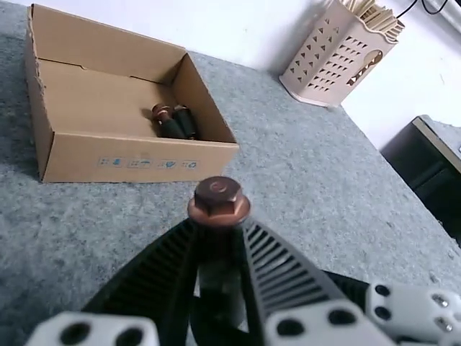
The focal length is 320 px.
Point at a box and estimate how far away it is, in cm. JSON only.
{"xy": [98, 76], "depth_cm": 32.9}
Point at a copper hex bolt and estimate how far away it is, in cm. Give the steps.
Position in the image: (220, 205)
Opposite edges: (194, 195), (249, 209)
Span in the image = √((249 − 194)² + (209 − 195)²) = 57 px
True span ≈ 2.1 cm
Depth = focal length × true span ÷ span in the image = 320 × 2.1 ÷ 57 = 11.8 cm
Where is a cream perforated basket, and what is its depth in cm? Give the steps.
Position in the image: (341, 50)
Opposite edges: (308, 102), (363, 22)
Span in the image = √((363 − 308)² + (102 − 22)²) = 97 px
True span ≈ 15.1 cm
Depth = focal length × true span ÷ span in the image = 320 × 15.1 ÷ 97 = 49.8 cm
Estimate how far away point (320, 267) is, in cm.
31.7
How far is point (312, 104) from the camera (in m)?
0.59
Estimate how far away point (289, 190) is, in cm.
37.9
